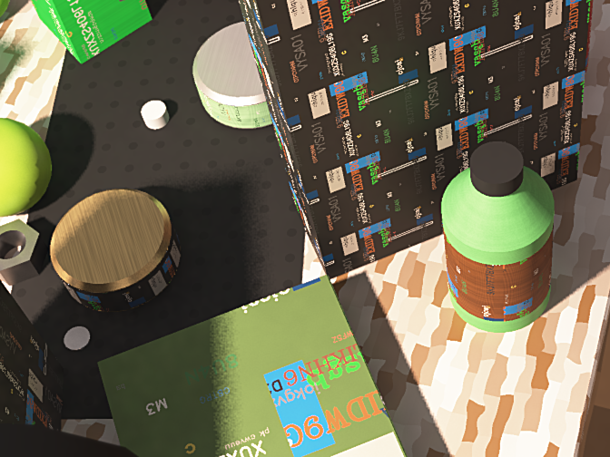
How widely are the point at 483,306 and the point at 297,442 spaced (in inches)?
5.65

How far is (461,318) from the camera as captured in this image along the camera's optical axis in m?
0.752

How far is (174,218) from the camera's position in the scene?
832mm

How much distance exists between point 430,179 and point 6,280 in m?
0.308

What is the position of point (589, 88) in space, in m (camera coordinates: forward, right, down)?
(0.843, 0.209, -0.103)

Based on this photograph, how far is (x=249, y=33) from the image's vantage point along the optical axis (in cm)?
65.9

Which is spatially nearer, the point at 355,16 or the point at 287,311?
the point at 355,16

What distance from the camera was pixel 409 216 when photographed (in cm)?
75.8

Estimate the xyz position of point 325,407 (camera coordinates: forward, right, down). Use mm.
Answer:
(697, 12, 108)

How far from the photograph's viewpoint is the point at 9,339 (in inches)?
26.79

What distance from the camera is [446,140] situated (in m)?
0.708

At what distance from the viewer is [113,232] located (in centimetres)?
78.9

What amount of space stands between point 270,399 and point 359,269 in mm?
125

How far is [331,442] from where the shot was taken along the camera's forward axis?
0.684 meters

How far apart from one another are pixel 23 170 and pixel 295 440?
0.929ft

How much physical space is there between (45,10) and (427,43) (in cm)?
40.2

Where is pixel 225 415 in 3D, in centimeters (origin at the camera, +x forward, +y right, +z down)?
(70.4, -4.8, 11.4)

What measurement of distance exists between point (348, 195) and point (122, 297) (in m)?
0.174

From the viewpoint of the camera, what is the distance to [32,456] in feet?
0.679
